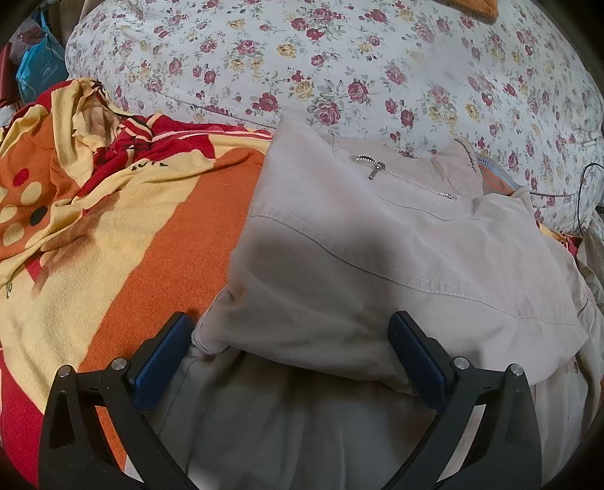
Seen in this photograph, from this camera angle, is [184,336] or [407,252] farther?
[407,252]

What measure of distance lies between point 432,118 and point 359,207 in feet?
0.687

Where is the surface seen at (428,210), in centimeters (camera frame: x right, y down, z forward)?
(10.9, -3.0, 16.1)

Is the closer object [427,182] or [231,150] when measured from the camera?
[427,182]

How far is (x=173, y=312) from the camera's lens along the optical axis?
107 mm

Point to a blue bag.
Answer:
[34,72]

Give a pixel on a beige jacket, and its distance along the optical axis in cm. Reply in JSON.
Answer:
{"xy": [378, 245], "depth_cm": 12.3}

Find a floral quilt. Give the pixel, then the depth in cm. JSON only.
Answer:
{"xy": [340, 57], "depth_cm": 20.9}

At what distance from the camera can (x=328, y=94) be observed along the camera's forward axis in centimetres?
23.1

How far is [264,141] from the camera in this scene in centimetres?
24.5

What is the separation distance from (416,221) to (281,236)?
0.103 m

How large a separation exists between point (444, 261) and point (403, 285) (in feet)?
0.127

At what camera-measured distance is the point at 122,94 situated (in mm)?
249

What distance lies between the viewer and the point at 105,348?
3.42 inches

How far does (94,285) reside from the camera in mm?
109

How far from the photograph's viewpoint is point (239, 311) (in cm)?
10.0

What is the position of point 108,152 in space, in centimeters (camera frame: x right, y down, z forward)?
(-24.6, -12.9, 22.2)

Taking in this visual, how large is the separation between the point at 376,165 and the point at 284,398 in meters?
0.189

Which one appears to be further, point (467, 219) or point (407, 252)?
point (467, 219)

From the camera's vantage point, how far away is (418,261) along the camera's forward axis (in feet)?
0.400
